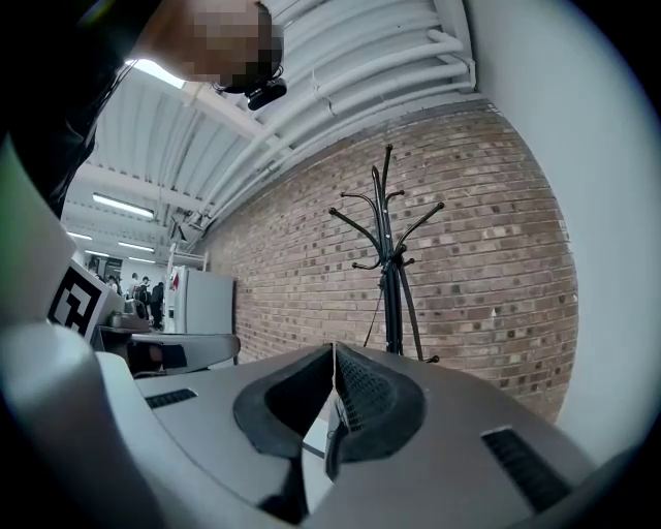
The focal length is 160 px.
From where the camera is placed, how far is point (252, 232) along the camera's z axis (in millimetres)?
1582

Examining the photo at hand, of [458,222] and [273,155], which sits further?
[273,155]

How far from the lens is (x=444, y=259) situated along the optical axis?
64.4 cm

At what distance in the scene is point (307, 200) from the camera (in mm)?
1187

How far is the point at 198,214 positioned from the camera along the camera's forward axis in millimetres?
1951

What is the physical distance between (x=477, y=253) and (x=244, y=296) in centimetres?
187.8

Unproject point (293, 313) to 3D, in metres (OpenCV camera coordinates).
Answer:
(-0.291, 0.340, 1.077)

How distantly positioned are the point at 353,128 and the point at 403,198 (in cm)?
85.7

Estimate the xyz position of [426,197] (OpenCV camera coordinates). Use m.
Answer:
(0.488, -0.365, 0.722)

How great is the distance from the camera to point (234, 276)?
5.489ft

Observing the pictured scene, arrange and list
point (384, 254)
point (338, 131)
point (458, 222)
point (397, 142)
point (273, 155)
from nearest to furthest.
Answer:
point (384, 254)
point (458, 222)
point (397, 142)
point (338, 131)
point (273, 155)

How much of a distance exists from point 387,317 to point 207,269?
3.049 metres

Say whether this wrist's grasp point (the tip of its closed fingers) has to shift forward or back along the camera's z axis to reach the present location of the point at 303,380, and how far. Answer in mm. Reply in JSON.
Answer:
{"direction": "back", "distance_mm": 37}

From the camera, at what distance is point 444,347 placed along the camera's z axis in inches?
22.79

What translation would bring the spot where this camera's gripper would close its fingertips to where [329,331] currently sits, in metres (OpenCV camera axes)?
(-0.019, 0.339, 0.796)

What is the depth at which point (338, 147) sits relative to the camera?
112.5 centimetres

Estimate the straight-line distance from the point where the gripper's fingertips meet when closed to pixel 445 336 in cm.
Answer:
75.2

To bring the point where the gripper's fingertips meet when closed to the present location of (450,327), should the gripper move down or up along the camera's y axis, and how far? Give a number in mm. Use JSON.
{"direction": "down", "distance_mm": 221}

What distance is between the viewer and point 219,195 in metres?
1.749

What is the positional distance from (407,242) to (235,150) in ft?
6.862

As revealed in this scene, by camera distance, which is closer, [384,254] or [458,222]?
[384,254]

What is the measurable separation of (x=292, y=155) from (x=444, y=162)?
1.222 metres

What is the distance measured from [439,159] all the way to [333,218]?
75.5 centimetres

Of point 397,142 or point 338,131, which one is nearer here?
point 397,142

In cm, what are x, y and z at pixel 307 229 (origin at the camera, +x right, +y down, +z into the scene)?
(-20.1, -27.1, 113.1)

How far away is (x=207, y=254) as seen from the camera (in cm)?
236.3

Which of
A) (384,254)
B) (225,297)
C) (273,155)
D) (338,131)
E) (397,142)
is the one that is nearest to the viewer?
(384,254)
